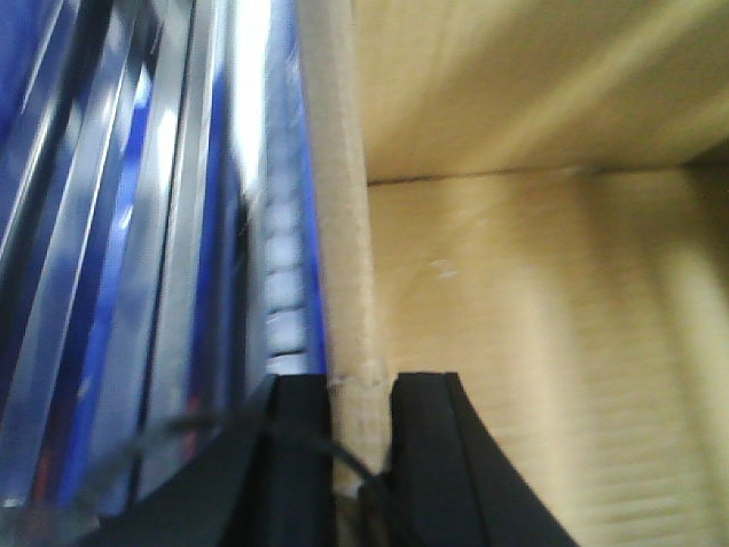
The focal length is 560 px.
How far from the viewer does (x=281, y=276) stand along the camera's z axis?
38.7 cm

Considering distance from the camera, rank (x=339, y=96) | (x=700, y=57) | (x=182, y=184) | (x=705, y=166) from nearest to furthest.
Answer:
1. (x=339, y=96)
2. (x=700, y=57)
3. (x=705, y=166)
4. (x=182, y=184)

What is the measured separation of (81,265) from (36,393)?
4.21 inches

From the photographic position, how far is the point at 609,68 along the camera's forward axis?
0.850 feet

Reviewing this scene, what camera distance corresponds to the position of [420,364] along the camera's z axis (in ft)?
0.952

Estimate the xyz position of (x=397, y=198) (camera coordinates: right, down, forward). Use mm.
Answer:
(19, -44, 331)

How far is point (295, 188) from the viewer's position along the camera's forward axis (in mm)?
415

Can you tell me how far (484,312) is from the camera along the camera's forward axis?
0.997 feet

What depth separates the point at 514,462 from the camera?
27.8 cm

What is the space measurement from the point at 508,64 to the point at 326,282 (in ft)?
0.607

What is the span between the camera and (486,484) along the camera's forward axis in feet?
0.255

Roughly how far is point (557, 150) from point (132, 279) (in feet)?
0.978

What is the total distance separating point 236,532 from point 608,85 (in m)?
0.269

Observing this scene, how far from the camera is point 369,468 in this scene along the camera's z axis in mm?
87

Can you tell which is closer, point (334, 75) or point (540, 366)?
point (334, 75)

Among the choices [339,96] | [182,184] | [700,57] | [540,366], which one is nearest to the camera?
[339,96]

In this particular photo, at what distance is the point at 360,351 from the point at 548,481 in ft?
0.711

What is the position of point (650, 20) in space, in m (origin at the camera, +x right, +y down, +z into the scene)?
(0.116, -0.103, 0.230)

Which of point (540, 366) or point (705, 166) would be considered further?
point (705, 166)

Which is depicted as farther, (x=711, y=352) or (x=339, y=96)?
(x=711, y=352)

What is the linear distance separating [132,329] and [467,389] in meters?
0.228

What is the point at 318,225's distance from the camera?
0.107 metres

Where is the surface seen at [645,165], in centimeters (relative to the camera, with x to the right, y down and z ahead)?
(16.9, -6.5, 34.5)
